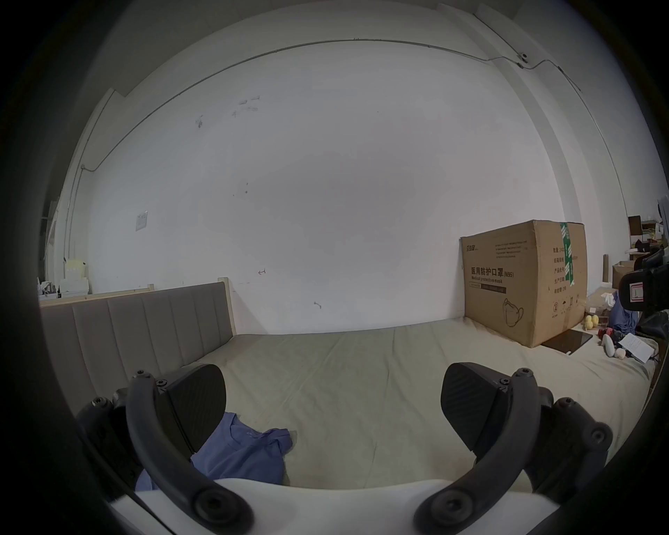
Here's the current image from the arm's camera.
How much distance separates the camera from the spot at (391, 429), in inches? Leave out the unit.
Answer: 13.2
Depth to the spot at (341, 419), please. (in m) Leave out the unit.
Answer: 0.395
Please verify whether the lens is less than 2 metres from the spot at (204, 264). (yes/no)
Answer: yes
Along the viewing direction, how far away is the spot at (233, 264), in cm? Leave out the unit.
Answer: 118.3
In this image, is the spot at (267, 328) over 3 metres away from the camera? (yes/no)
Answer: no
